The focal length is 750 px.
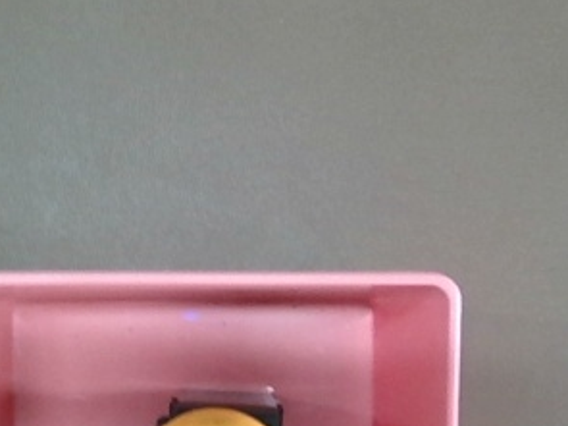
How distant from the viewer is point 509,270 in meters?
0.28

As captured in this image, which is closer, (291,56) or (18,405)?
(18,405)

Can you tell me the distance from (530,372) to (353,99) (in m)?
0.12

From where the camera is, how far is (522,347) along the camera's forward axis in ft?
0.89

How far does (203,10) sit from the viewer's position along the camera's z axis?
271 mm

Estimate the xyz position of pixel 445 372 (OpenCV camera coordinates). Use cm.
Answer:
(4.6, 4.6, 20.9)

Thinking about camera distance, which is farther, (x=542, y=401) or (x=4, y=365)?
(x=542, y=401)

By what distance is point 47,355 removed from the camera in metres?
0.25

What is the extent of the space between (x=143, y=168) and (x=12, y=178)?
4.5 cm

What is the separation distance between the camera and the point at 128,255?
0.858ft

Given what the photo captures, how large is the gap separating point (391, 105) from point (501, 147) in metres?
0.04

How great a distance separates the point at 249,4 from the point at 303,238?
84 millimetres

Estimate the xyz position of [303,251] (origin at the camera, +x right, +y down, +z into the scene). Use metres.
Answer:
(0.007, 0.014, 0.267)

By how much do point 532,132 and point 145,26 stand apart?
14.5 centimetres

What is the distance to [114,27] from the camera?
26.7 centimetres

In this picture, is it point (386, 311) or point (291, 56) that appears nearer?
point (386, 311)

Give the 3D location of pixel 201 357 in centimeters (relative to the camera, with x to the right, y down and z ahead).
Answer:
(-2.9, 5.1, 25.9)

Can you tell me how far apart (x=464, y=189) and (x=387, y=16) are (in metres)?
0.07

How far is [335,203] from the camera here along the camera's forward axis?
0.27 metres

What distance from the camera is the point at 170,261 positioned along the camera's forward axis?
262mm

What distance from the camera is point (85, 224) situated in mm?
260
